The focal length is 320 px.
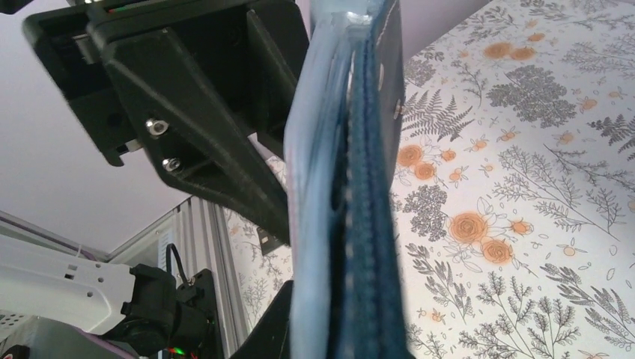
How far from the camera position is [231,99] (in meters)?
0.135

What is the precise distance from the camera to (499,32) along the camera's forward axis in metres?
0.545

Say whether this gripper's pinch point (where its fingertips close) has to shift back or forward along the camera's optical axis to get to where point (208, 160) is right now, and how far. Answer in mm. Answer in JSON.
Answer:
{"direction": "forward", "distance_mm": 33}

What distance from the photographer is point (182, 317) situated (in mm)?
427

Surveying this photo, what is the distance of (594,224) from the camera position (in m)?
0.324

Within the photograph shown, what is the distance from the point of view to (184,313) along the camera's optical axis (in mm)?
432

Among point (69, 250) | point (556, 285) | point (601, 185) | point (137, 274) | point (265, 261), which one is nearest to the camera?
point (556, 285)

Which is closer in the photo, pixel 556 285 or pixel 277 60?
pixel 277 60

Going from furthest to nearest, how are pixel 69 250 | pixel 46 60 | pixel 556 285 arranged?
pixel 69 250
pixel 556 285
pixel 46 60

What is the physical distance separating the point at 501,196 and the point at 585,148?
4.22 inches

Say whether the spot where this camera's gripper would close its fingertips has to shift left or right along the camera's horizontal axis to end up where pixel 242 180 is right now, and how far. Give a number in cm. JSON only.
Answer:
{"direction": "left", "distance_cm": 2.5}

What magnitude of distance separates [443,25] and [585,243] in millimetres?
499

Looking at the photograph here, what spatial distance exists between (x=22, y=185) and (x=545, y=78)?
33.99 inches

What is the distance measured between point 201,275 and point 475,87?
541 mm

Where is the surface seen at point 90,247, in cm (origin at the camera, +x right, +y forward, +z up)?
(-49.6, 69.2, -14.1)

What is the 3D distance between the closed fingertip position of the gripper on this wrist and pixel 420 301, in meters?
0.306

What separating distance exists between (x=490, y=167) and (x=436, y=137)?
0.095 meters

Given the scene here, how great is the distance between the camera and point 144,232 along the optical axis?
0.706 m

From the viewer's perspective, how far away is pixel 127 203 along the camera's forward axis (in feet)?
2.152

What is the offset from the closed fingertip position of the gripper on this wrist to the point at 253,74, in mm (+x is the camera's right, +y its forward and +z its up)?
(-28, 35, 78)

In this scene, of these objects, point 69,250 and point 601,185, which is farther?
point 69,250

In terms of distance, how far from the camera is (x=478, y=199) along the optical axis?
396mm

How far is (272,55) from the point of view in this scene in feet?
0.369

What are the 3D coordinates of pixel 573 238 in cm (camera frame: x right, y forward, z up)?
(26.1, 32.5, -5.8)

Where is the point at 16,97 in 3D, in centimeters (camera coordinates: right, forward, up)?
(-45.4, 47.9, 12.8)

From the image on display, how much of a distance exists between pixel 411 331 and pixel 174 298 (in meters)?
0.295

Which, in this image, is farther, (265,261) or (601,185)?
(265,261)
